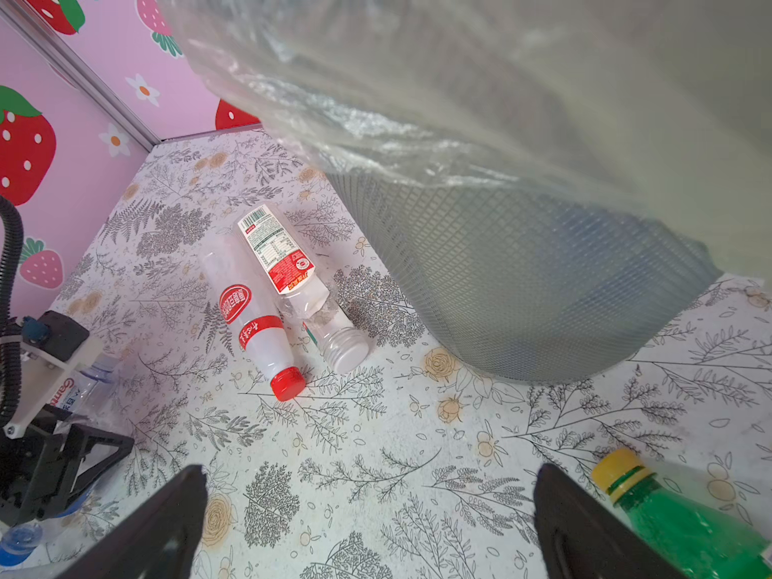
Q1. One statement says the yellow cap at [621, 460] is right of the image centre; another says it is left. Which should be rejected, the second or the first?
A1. the second

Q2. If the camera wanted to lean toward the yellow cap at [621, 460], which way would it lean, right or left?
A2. right

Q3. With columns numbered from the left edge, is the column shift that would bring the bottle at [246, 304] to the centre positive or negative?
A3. positive

